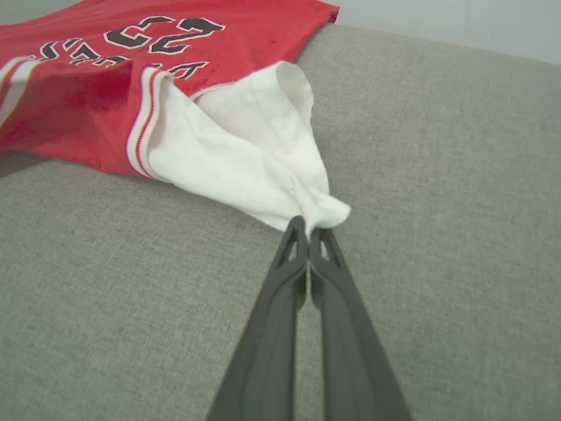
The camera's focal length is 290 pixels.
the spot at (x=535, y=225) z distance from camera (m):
0.16
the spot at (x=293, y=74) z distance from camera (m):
0.14
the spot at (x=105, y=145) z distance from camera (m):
0.20
